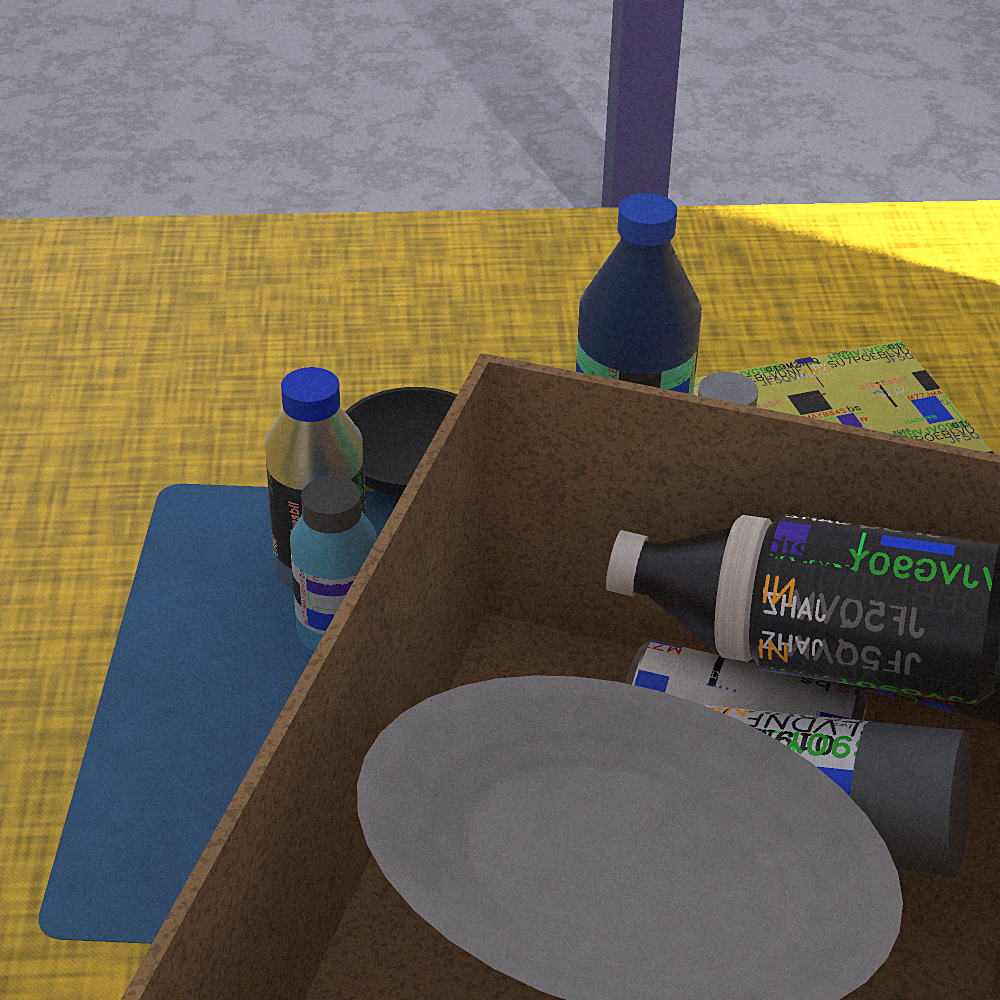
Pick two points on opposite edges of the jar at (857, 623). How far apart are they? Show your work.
Real size ≈ 6.8 cm
Edges: (849, 683), (872, 526)
Apparent size = √((872 − 849)² + (683 − 526)²) = 159 px
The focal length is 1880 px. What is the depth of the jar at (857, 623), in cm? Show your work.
Depth = focal length × real size ÷ apparent size = 1880 × 6.8 ÷ 159 = 80.4 cm
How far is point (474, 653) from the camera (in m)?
0.99
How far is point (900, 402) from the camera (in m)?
1.15
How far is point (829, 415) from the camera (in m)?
1.14
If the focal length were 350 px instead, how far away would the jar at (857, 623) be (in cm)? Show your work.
Depth = focal length × real size ÷ apparent size = 350 × 6.8 ÷ 159 = 15.0 cm
